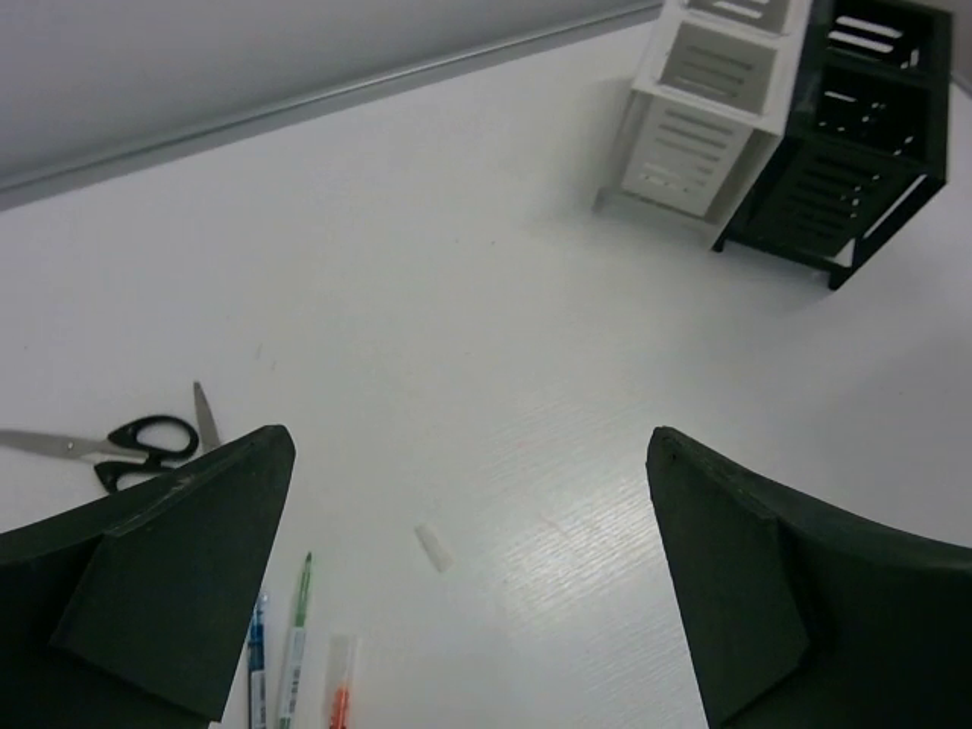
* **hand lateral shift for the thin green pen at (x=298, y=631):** 11.0 cm to the left
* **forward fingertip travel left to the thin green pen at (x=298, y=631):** 2.3 cm
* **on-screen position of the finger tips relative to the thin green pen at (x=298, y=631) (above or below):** above
